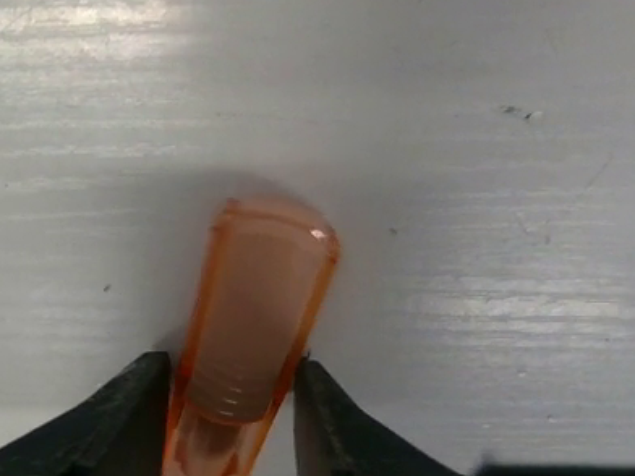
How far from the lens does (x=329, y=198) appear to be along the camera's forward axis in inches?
5.39

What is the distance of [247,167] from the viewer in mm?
133

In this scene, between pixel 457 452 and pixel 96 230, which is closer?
pixel 96 230

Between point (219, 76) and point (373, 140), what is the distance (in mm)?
33

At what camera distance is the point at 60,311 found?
5.44 inches

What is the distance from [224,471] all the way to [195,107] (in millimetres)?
82

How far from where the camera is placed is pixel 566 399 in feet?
0.515

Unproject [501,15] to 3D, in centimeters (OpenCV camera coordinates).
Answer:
(3.5, -4.2, 13.0)

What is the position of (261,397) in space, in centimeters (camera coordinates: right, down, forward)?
(-1.2, 3.5, 13.6)

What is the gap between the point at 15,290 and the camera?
13.6 cm

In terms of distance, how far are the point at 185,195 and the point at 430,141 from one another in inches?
2.03

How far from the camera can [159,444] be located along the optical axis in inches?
5.11

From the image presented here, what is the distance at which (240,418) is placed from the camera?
0.449 feet

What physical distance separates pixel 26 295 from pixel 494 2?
4.49 inches

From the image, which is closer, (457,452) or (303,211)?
(303,211)

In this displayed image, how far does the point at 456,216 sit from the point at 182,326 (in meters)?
0.065

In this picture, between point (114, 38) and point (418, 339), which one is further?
point (418, 339)

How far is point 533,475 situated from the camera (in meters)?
0.035

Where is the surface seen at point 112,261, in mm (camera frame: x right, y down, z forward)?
(-45, 5, 136)

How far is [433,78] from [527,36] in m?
0.019

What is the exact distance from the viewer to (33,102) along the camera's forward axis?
125mm
